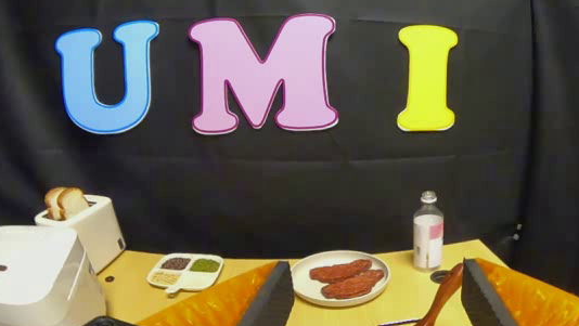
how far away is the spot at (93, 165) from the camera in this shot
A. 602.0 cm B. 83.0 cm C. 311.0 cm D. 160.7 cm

B

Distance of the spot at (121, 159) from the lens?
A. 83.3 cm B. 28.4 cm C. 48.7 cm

A

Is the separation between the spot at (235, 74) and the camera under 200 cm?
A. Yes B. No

A

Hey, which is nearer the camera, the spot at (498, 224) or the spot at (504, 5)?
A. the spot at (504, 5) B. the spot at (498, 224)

A

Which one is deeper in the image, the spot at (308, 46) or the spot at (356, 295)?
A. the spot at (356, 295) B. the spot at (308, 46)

B

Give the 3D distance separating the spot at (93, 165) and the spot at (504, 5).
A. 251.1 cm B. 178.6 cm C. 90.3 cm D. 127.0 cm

D

